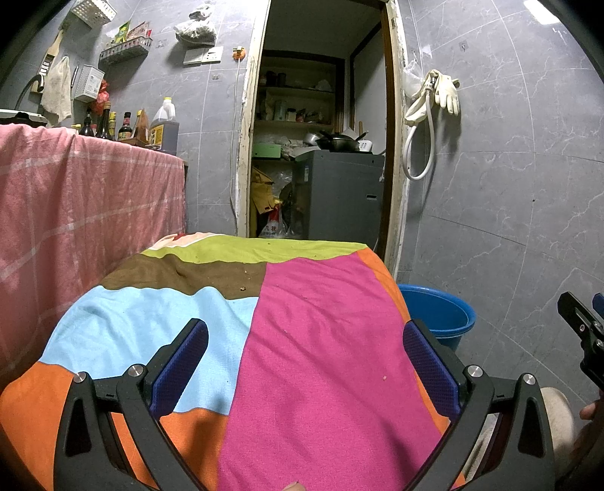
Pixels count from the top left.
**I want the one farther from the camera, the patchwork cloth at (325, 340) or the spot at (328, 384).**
It would be the patchwork cloth at (325, 340).

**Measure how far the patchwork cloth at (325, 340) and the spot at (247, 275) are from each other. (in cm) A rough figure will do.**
Looks like 18 cm.

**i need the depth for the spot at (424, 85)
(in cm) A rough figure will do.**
I'd estimate 70 cm.

